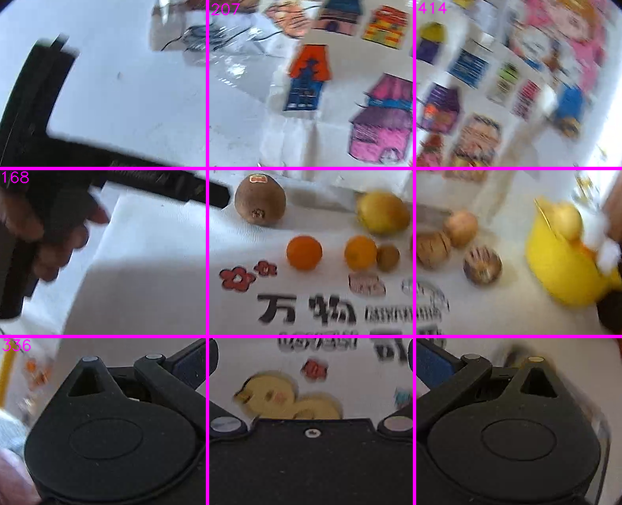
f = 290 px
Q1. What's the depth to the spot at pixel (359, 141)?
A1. about 32.2 centimeters

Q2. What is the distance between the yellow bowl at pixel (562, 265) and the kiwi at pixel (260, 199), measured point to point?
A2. about 41.2 centimeters

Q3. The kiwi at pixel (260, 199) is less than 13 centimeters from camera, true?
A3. no

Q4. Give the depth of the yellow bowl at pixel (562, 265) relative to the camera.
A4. about 30.5 centimeters

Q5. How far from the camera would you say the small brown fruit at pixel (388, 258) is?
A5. about 29.8 centimeters

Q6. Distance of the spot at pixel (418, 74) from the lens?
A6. about 26.9 centimeters

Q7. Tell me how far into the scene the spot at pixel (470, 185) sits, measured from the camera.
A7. about 37.4 centimeters

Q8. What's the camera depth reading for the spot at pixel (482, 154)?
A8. about 34.2 centimeters

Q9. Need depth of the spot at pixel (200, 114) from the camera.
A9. about 28.1 centimeters

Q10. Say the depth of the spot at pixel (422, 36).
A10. about 23.6 centimeters

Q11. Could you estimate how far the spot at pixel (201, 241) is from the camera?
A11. about 28.0 centimeters

